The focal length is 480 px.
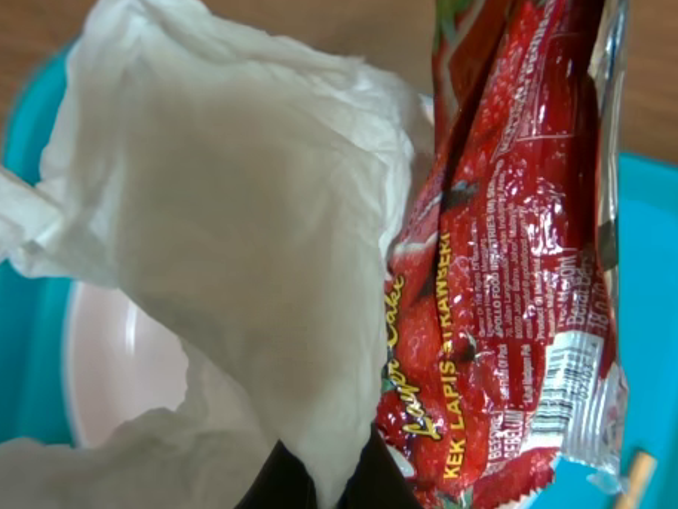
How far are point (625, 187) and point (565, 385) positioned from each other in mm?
146

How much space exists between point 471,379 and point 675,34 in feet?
0.69

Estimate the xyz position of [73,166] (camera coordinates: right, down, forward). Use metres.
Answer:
(-0.085, -0.028, 0.152)

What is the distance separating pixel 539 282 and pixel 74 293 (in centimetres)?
14.4

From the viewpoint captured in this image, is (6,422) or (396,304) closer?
(396,304)

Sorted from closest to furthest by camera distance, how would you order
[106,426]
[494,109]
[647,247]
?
[494,109] < [106,426] < [647,247]

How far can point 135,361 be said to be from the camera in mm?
172

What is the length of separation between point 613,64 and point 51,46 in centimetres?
18.0

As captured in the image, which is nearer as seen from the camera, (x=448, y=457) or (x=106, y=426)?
(x=448, y=457)

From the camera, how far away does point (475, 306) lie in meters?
0.10

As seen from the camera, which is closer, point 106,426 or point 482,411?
point 482,411

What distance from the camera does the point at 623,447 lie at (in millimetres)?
220

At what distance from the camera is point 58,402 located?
0.582 feet

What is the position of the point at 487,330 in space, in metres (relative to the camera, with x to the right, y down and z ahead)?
(0.030, 0.015, 0.099)

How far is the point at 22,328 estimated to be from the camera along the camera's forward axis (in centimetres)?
17.2

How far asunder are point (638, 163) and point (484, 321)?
0.15 meters

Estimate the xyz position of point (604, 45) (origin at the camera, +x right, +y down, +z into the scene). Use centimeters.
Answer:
(5.1, -4.0, 9.2)

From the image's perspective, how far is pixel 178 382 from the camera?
0.580 feet

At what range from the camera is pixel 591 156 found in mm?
92

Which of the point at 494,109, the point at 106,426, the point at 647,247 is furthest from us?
the point at 647,247

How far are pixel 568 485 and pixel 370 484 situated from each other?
0.645 ft

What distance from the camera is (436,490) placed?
10.1 centimetres

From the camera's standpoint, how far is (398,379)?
0.10 meters
